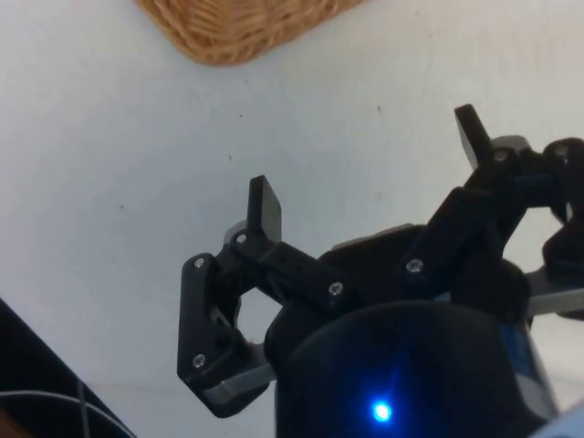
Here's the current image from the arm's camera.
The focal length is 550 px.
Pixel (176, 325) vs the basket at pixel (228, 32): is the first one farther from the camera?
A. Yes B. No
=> A. Yes
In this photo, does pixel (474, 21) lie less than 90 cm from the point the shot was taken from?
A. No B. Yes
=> B. Yes
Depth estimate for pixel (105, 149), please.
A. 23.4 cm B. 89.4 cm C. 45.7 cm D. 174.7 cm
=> C. 45.7 cm
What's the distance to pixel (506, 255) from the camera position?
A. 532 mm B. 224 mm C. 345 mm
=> A. 532 mm
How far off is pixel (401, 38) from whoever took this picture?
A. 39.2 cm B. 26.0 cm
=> A. 39.2 cm
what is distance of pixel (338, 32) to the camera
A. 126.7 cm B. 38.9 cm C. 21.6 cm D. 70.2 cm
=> B. 38.9 cm
